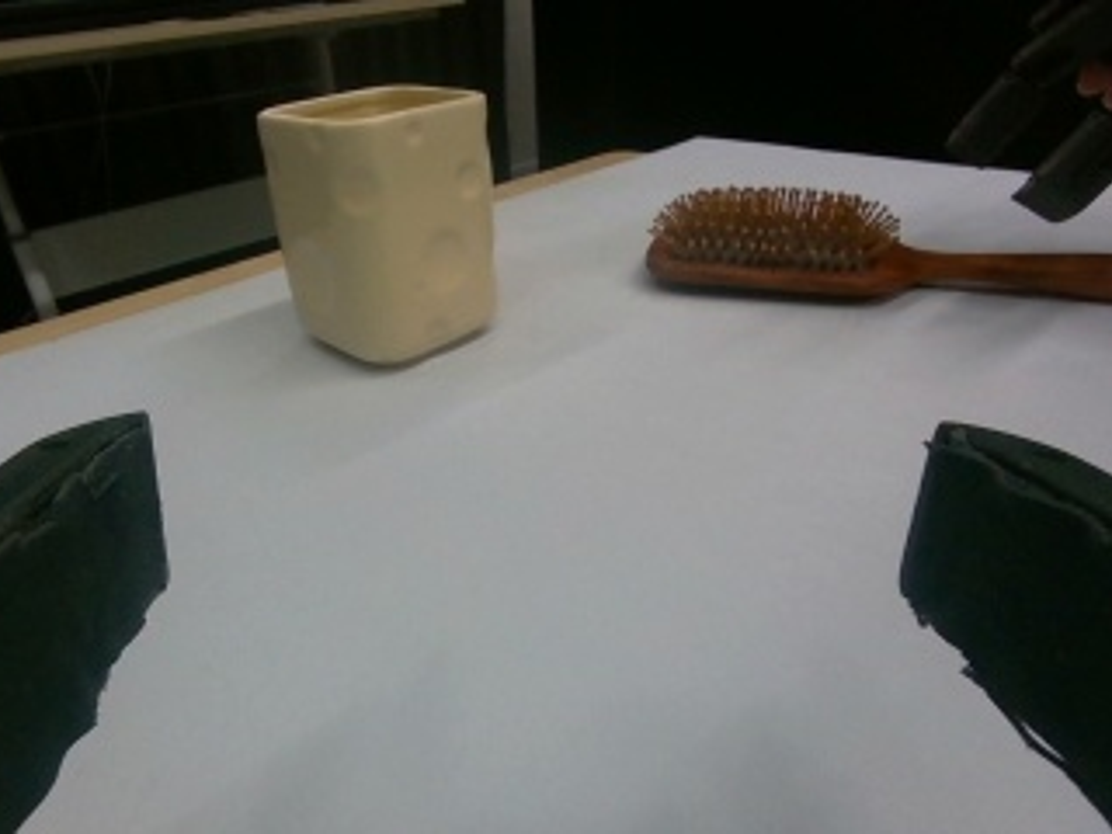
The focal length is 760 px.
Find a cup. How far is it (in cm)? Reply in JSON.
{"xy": [377, 161], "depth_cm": 30.1}
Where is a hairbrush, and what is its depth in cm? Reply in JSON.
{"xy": [800, 241], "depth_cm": 36.9}
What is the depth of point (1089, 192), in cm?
31.0
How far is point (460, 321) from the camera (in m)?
0.360
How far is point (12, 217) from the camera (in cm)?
150.4
